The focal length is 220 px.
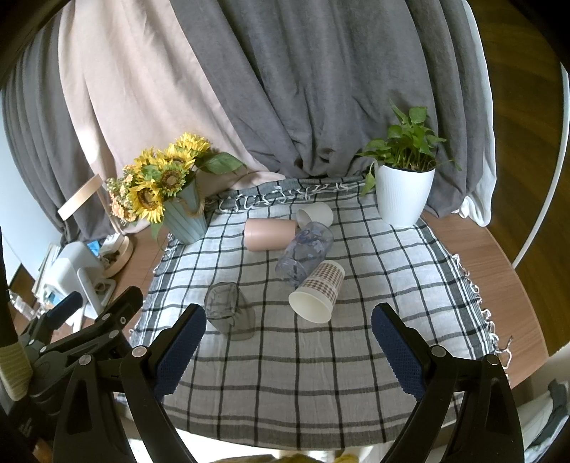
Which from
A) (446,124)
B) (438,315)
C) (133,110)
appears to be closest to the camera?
(438,315)

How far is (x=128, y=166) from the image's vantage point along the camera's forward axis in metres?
0.370

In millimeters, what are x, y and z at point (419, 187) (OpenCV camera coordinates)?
(267, -116, 375)

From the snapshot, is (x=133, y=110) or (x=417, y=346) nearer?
(x=417, y=346)

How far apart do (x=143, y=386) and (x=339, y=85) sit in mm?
526

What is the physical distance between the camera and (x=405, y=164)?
1.324 ft

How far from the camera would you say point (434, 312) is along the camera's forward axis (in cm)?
30.5

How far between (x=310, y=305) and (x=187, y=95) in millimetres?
551

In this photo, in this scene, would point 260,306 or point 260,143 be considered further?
point 260,143

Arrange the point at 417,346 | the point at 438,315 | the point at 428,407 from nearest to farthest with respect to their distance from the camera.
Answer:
the point at 428,407, the point at 417,346, the point at 438,315

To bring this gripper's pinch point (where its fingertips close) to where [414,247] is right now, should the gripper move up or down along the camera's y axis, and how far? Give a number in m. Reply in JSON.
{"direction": "up", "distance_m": 0.030}

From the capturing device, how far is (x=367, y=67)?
358 mm

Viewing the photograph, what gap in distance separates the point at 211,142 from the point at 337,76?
0.354 m

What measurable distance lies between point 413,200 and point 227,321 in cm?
42.1

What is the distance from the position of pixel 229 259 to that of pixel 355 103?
49.5 cm

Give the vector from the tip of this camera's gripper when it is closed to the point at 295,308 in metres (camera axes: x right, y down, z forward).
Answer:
(0.012, 0.071, 0.225)

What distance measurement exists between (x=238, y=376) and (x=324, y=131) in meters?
0.533

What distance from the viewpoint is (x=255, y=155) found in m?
0.628

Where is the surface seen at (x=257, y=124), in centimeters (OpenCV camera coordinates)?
(-7.5, -29.5, 48.1)

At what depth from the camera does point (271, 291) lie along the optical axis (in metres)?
0.409

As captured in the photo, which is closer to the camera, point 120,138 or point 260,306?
point 260,306

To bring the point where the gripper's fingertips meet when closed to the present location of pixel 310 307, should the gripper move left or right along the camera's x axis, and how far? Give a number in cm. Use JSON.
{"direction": "right", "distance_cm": 3.5}

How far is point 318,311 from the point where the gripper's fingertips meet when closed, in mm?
210

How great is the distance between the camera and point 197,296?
425 mm

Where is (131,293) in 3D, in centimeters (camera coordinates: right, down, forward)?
(-11.4, 3.6, 12.8)

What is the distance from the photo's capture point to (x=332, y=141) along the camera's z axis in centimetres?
47.5

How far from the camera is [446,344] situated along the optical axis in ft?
0.852
